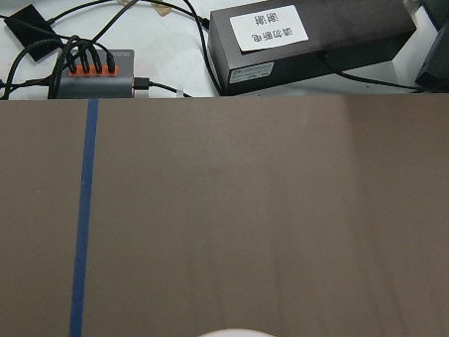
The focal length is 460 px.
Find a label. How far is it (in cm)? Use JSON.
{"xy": [272, 28], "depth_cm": 52.2}
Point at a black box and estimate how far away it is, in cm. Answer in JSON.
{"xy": [358, 28], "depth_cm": 52.7}
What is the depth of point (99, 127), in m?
0.43
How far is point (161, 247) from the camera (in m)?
0.40
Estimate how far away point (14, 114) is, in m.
0.43
